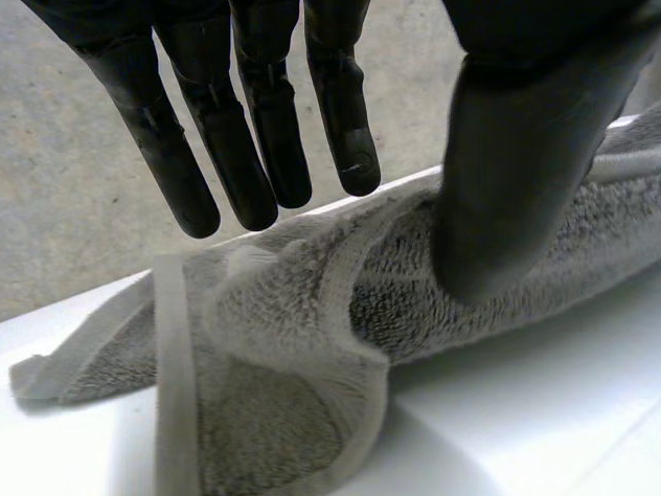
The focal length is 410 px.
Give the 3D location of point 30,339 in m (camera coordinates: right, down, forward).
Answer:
(-0.315, 0.096, 0.427)

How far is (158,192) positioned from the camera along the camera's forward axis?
555 mm

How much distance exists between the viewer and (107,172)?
1.715ft

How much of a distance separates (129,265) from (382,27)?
1.799 feet

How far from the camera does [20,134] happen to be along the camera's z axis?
0.476 meters

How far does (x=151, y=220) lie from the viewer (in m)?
0.555

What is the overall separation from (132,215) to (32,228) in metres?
0.111

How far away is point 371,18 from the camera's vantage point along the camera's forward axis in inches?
26.56

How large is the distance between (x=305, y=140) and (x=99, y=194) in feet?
0.993

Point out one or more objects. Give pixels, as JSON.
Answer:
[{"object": "towel", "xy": [289, 354]}]

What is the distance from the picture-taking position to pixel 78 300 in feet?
1.641

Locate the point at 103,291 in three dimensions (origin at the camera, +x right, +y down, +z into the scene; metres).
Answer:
(-0.287, 0.055, 0.515)

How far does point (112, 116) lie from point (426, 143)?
0.515 m

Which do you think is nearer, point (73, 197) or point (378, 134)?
point (73, 197)

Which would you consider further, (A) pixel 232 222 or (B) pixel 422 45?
(B) pixel 422 45

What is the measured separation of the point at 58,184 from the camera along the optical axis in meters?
0.500

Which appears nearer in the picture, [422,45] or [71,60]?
[71,60]

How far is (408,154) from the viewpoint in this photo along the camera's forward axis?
0.745 m
